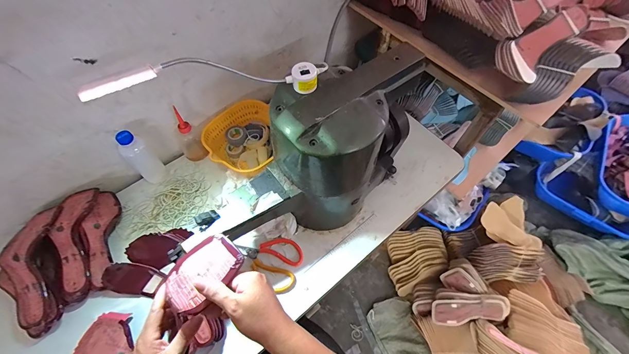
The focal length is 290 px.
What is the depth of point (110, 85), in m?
0.38
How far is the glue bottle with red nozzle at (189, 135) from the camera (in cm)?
75.3
